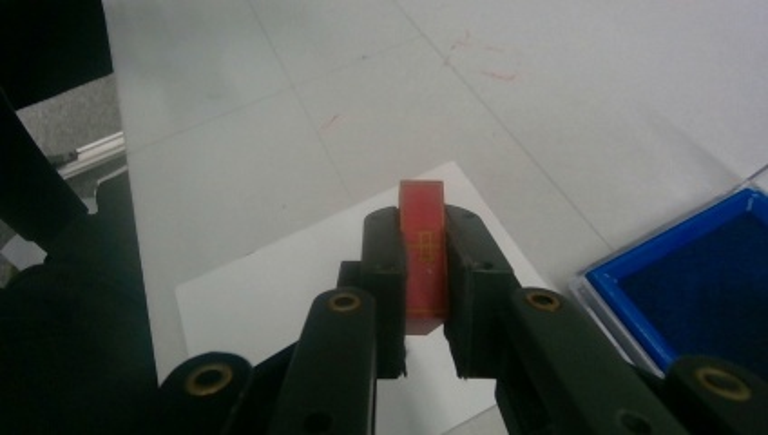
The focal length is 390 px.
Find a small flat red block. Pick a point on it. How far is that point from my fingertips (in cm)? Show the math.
Where the fingertips would meet: pixel (414, 247), depth: about 11.2 cm
Small flat red block: pixel (422, 212), depth: about 9.9 cm
Ahead = object depth - fingertip depth = 9.9 - 11.2 = -1.3 cm
Right of the fingertips: about 0.1 cm
Down from the fingertips: about -1.0 cm
Distance = sqrt(ahead^2 + right^2 + down^2) = sqrt((-1.3)^2 + 0.1^2 + (-1.0)^2) = 1.6 cm
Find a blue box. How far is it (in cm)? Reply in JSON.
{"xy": [698, 290], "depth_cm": 14.4}
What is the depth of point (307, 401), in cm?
5.0
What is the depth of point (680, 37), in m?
0.23
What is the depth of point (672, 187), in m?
0.18
